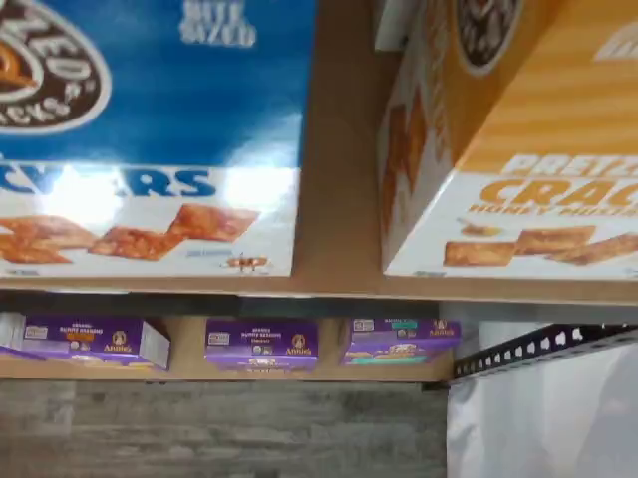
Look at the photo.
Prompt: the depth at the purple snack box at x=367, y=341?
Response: 74.6 cm

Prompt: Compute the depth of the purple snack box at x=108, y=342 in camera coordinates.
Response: 72.3 cm

